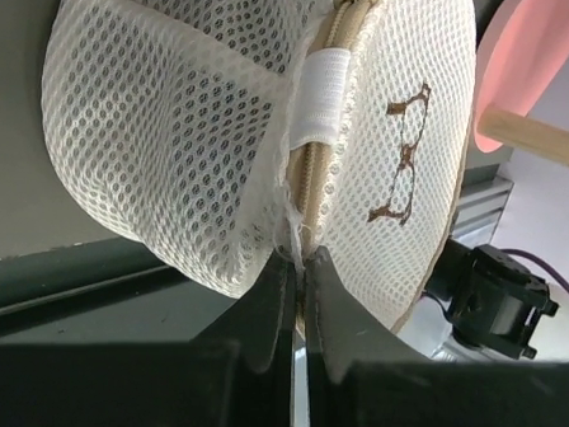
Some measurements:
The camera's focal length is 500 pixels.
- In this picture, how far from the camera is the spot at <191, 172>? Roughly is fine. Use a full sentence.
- The spot at <191, 172> is at a depth of 6 inches.
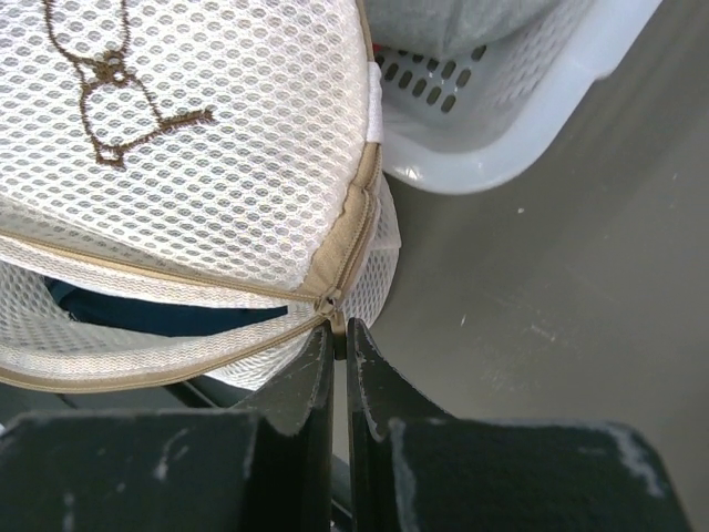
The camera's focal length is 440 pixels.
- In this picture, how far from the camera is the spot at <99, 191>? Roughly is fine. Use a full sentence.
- The spot at <99, 191> is at a depth of 5 inches.
